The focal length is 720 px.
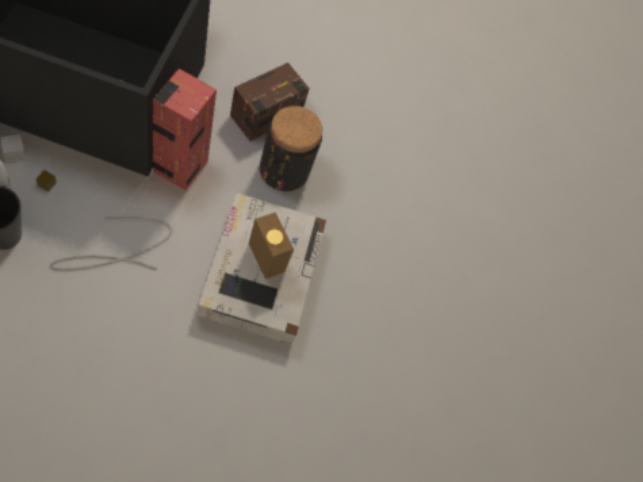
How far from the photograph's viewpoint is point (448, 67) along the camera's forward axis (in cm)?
139.5

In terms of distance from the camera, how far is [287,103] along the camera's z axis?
119.9 centimetres

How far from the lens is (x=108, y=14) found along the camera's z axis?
4.000ft

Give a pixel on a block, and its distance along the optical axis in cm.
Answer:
(12, 148), 109.6 cm

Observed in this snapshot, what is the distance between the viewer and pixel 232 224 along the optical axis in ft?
3.622

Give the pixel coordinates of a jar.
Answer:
(290, 148)

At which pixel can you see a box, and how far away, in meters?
[267, 99], 1.176 meters

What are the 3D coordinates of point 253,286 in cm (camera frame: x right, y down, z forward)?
(-10.2, 6.7, 106.7)

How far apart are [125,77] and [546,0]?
88.7cm

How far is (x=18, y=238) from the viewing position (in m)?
1.051

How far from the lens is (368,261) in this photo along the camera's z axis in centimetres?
117.6

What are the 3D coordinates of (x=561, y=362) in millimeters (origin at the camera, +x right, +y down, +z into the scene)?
(367, 186, 1169)

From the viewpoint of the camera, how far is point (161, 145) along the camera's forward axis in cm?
108.2

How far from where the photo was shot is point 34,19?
1.248m
